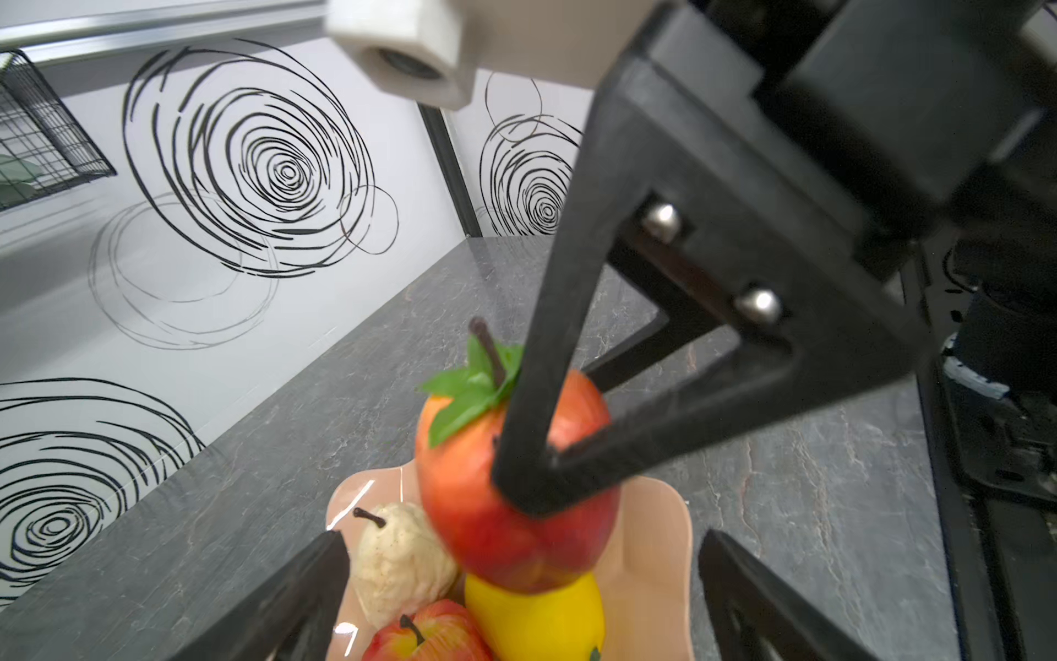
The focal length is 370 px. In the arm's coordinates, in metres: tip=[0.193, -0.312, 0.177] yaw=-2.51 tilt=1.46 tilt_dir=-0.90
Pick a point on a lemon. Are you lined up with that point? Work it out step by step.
Lemon: at (552, 625)
Where the gripper would land if it went straight down: (522, 550)
Offset right in the image ≈ -0.019 m (measured in the arm's xy plane; from this camera angle, the point appears right of the landing spot)
Offset up in the image ≈ 0.027 m (measured in the arm's xy plane; from this camera angle, the point appears below the landing spot)
Image right, in the arm's axes = (cos(yaw), sin(yaw)) = (cos(-2.51), sin(-2.51)) = (-0.807, -0.590)
Image up, in the arm's axes = (-sin(yaw), cos(yaw)) = (0.590, -0.807)
Move = offset right * image right + offset up * image up = -0.019 * (-0.807, -0.590) + 0.027 * (0.590, -0.807) = (0.031, -0.011) m
Goal = tip + move = (0.193, -0.312) + (0.031, -0.011) = (0.224, -0.323) m
Length of the move = sqrt(0.031^2 + (-0.011)^2) = 0.033 m
Lined up (within 0.02 m)? 0.033 >= 0.02, so no
